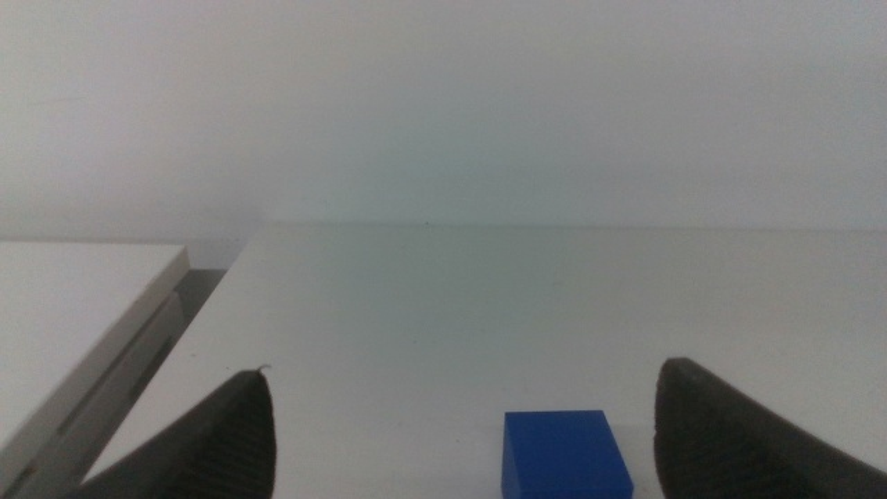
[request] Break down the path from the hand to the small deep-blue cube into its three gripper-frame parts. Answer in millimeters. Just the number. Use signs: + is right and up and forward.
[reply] 51, -121, 136
